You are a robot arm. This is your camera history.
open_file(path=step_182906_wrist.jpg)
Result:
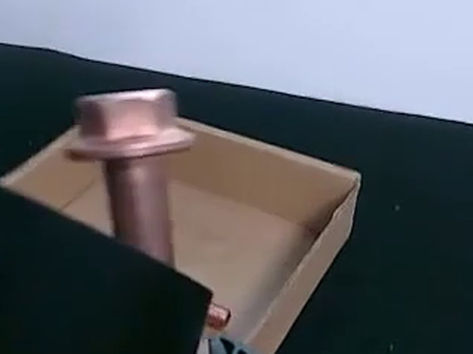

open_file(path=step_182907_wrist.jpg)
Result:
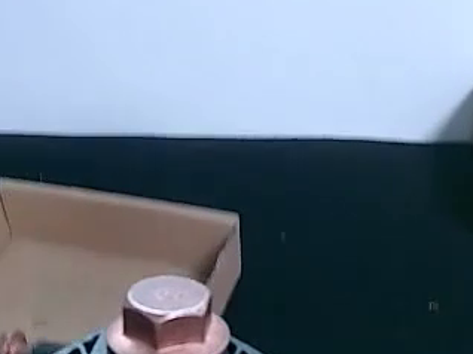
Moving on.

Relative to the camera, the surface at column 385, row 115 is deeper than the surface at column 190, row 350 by 394 mm.
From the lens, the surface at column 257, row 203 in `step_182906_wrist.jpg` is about 388 mm away.
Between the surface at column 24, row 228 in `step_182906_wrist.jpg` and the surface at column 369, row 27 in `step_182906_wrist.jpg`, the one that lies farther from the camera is the surface at column 369, row 27 in `step_182906_wrist.jpg`.
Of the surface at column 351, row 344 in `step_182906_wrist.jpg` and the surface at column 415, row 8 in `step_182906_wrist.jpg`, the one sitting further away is the surface at column 415, row 8 in `step_182906_wrist.jpg`.
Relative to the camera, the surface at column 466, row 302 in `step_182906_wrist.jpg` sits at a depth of 347 mm.
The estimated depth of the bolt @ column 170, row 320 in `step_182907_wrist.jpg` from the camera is 117 mm.
